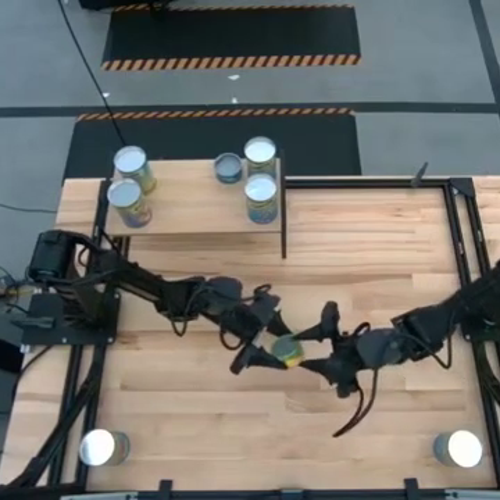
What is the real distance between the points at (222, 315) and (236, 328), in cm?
3.6
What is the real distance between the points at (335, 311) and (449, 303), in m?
0.193
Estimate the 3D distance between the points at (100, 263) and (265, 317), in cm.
30.3
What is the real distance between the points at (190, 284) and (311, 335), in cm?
25.6
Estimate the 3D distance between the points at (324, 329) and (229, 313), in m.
0.190
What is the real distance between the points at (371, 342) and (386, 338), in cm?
2.5
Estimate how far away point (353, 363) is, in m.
0.781
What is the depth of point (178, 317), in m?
0.837
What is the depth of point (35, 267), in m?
0.664
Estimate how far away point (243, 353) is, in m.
0.813
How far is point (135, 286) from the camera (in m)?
0.748
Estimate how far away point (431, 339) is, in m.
0.750
